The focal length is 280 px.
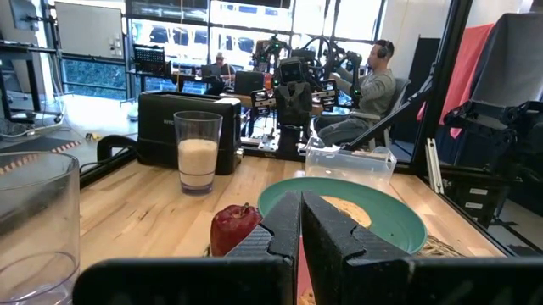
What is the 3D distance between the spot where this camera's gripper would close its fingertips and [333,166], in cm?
55.5

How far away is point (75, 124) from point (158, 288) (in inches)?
184.19

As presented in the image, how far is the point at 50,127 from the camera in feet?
11.286

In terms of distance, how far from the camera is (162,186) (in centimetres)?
54.4

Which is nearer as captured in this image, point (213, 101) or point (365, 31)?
point (213, 101)

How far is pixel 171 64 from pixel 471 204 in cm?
458.2

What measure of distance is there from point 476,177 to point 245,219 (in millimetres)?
749

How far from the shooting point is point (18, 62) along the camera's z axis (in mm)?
3665

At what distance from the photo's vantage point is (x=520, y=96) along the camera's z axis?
7.317 ft

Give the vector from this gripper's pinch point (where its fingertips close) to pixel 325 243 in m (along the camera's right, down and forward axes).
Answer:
(0.003, 0.004, -0.038)

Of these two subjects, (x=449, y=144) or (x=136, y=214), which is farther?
(x=449, y=144)

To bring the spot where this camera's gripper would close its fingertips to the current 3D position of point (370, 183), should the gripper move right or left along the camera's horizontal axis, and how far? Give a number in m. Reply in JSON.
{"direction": "right", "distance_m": 0.206}

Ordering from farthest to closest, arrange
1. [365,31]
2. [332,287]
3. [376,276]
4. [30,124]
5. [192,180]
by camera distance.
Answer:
[365,31] → [30,124] → [192,180] → [332,287] → [376,276]

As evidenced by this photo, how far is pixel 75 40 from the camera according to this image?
449.9cm

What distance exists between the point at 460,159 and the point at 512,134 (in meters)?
2.966

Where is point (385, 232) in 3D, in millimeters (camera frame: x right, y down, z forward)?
(180, 124, 442)

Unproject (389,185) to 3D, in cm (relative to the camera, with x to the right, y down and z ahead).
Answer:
(28.4, 7.5, 67.9)

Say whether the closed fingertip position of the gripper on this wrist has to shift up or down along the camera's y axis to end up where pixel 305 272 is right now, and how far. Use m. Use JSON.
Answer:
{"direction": "down", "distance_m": 0.094}

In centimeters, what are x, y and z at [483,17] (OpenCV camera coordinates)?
(245.0, -162.6, 318.9)

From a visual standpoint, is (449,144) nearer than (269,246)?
No

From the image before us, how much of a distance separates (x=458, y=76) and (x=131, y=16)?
4.718 metres

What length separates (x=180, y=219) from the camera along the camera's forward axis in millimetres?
443

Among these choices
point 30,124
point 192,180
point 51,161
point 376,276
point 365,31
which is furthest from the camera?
point 365,31

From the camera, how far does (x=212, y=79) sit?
4.235m

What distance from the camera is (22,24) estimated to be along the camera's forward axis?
3260 mm

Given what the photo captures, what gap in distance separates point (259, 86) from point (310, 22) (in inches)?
95.18

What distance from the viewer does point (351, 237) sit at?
67 mm
